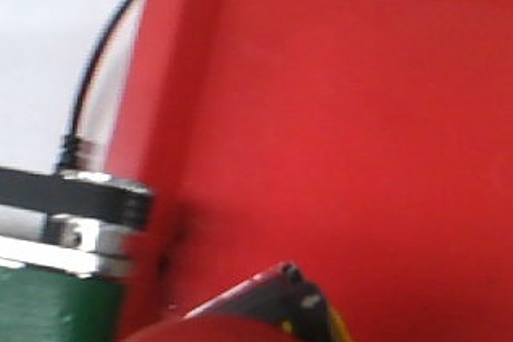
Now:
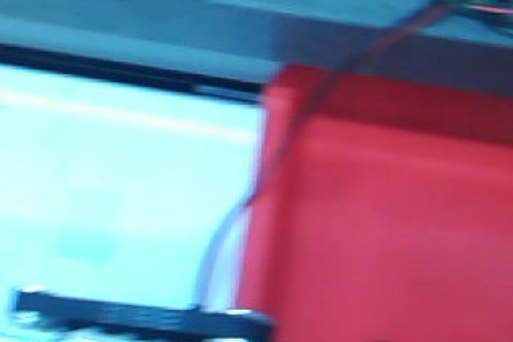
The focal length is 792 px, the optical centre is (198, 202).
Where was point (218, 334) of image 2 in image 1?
[64, 210]
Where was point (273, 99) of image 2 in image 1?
out of view
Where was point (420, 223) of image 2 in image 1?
[406, 11]
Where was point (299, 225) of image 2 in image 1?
[228, 14]
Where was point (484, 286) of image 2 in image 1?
[489, 107]
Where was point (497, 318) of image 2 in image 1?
[501, 154]
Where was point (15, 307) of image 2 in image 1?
out of view
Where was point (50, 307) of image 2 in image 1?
out of view
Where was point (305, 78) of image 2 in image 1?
out of view
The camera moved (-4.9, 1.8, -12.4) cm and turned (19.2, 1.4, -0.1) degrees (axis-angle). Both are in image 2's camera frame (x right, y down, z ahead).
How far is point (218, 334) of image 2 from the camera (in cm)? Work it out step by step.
Same point in image 1: (64, 210)
Lens distortion: small
With the camera's turn undone = (64, 210) rotated by (-19.2, -1.4, 0.1) degrees = (34, 487)
Shift in x = 34 - 218 = -184 px
Pixels from centre = 34 - 198 = -164 px
Depth = (focal length · move right - pixels from centre · move ahead) / shift = (792 · (-4.9) - (-164) · (-12.4)) / (-184) = (-3880.8 - 2033.6) / (-184) = -5914.4 / (-184) = 32.1 cm
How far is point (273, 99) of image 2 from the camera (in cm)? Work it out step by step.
Same point in image 1: out of view, so can't triangulate
Estimated depth ≈ 41.1 cm
